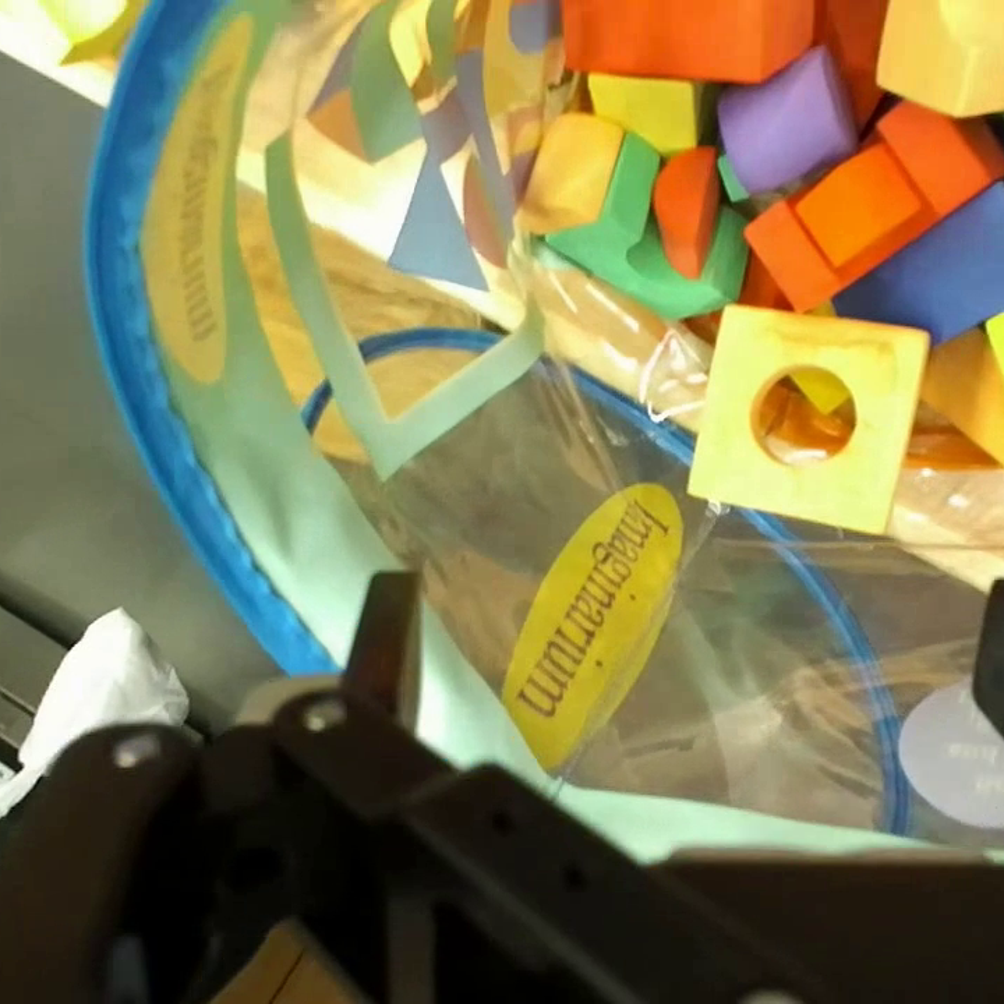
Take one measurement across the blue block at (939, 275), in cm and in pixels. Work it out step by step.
Real size: about 3.6 cm
Endpoints: (916, 241), (973, 327)
Size in pixels = sqrt((973 - 916)^2 + (327 - 241)^2) = 103 px
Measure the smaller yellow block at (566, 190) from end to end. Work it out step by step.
Real size: about 4.4 cm
Endpoints: (553, 232), (590, 115)
Size in pixels = sqrt((590 - 553)^2 + (232 - 115)^2) = 123 px
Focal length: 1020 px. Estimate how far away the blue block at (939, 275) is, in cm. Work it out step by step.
Depth = focal length * real size / size in pixels = 1020 * 3.6 / 103 = 35.7 cm
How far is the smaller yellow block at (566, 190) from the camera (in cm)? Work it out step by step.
Depth = focal length * real size / size in pixels = 1020 * 4.4 / 123 = 36.5 cm
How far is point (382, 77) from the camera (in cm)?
28.6
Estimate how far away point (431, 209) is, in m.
0.307
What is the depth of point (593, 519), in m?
0.431
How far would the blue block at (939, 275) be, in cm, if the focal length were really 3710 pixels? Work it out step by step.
Depth = focal length * real size / size in pixels = 3710 * 3.6 / 103 = 129.7 cm
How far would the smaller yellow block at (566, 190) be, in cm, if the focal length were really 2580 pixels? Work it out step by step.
Depth = focal length * real size / size in pixels = 2580 * 4.4 / 123 = 92.3 cm
